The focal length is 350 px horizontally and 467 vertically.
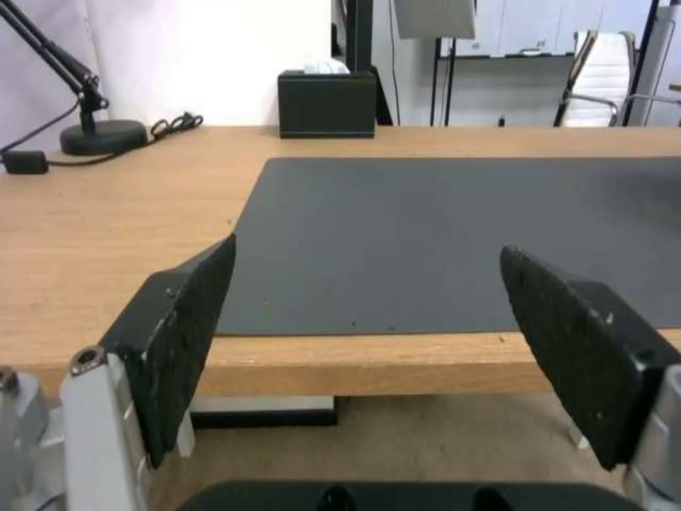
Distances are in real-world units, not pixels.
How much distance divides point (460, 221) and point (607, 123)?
7.116 feet

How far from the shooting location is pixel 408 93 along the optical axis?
2936mm

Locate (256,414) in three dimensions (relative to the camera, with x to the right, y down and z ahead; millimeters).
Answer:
(-282, 404, 1165)

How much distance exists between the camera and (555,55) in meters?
2.720

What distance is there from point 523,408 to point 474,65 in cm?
233.4

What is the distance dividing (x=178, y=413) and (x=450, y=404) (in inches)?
51.10

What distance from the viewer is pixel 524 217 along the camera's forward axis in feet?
1.376

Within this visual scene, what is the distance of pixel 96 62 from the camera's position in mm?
780

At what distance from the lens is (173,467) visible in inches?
42.10

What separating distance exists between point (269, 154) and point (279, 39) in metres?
0.282

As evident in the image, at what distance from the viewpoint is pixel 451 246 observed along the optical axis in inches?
14.34

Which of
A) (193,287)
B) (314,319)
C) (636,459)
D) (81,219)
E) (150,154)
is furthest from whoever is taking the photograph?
(150,154)

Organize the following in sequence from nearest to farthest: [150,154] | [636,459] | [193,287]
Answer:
1. [636,459]
2. [193,287]
3. [150,154]

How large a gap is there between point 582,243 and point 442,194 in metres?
0.171

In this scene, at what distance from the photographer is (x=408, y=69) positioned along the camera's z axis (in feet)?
9.424

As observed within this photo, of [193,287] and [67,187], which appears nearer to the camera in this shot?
[193,287]

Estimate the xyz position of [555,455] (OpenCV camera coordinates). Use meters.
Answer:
(0.695, 0.485, 1.102)

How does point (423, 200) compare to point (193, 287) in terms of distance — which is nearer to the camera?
point (193, 287)

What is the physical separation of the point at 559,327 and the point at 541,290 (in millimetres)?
11

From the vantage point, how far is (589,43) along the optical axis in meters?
2.161

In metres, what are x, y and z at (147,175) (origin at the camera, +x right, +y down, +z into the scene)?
(-0.311, -0.097, 0.555)

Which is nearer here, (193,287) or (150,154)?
(193,287)

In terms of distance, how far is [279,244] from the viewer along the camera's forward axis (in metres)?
0.370
